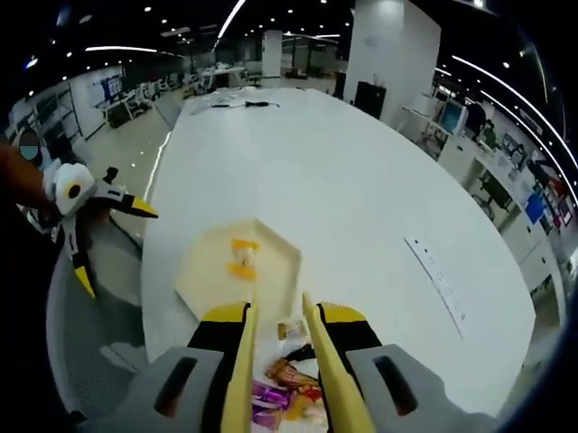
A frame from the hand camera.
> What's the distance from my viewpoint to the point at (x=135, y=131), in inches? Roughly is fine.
122 in
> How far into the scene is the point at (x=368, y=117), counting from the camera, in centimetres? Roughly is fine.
100 cm
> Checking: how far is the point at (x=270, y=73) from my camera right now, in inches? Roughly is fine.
178 in
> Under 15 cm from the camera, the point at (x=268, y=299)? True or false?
false
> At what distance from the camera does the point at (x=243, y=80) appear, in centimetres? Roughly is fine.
434 cm
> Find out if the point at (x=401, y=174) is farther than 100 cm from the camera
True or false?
false
